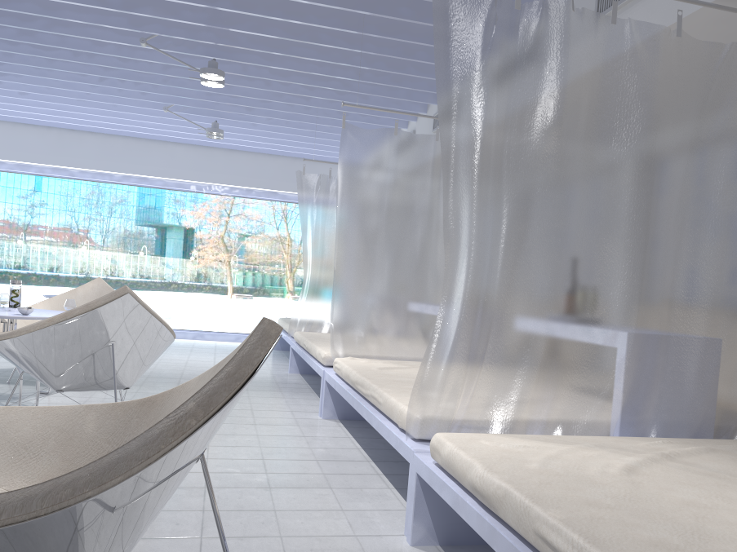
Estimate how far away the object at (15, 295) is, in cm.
429.9
